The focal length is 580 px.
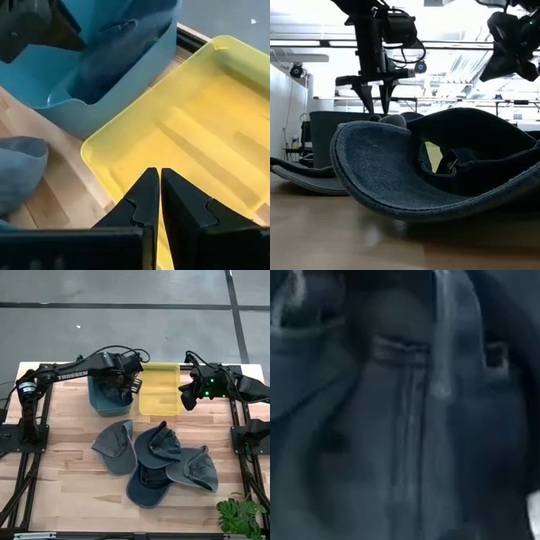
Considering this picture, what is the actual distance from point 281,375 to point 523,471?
0.274 feet

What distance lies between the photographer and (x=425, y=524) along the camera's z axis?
19.2 cm

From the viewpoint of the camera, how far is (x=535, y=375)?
166 millimetres

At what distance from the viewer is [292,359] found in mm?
195

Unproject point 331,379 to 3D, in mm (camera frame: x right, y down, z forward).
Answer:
(-24, -8, 204)

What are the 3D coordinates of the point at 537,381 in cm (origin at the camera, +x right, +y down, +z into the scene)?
(3.9, -0.7, 16.6)

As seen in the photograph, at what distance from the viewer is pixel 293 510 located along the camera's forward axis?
218 mm

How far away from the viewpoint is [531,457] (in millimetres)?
173

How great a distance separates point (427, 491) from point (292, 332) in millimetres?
64

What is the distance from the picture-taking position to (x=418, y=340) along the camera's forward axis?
184 mm

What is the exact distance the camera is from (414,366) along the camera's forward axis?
18.8 cm

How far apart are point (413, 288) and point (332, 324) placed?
2.9cm

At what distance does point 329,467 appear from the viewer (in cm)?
21.5

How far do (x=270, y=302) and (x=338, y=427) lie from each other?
4.7 cm

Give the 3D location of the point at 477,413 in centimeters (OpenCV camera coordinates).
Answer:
(2.1, 0.2, 16.7)

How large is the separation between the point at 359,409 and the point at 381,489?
0.093 feet

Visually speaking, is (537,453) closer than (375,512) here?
Yes

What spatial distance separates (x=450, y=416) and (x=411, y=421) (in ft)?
0.085

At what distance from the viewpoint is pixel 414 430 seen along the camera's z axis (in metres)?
0.190
